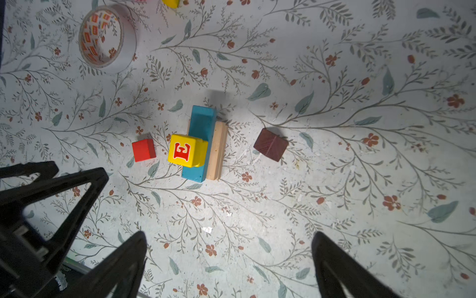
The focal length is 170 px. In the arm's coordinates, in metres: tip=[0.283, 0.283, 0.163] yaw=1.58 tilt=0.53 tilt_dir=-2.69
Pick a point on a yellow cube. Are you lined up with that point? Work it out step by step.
Yellow cube: pixel (186, 151)
Going straight down, the gripper lands at: (253, 183)
Offset right in the picture ≈ -0.061 m
Offset up in the picture ≈ 0.047 m
Picture right, in the arm's axes = (cos(yaw), sin(yaw)) = (cos(1.58), sin(1.58)) = (-0.009, 1.000)
Picture up, in the arm's axes = (-sin(yaw), cos(yaw)) = (-1.000, -0.009)
Move = offset right * picture right + offset up * picture up = -0.061 * (-0.009, 1.000) + 0.047 * (-1.000, -0.009) = (-0.046, -0.061) m
Target = tip + move = (0.283, 0.283) + (-0.046, -0.061) = (0.237, 0.222) m
Distance to move = sqrt((-0.046)^2 + (-0.061)^2) = 0.076 m
Lined up (within 0.02 m)? 0.076 >= 0.02, so no
